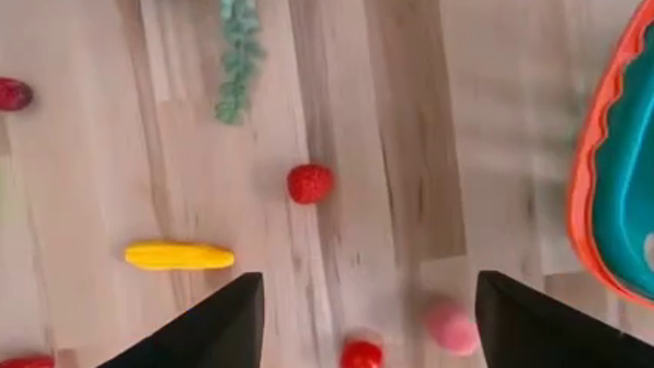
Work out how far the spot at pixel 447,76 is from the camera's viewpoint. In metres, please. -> 0.30 m
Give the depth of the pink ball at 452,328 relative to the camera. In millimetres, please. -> 277 mm
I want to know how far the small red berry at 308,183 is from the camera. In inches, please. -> 11 in
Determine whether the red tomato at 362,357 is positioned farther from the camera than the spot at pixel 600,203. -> yes
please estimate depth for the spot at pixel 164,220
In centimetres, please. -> 31 cm
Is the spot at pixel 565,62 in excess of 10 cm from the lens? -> yes
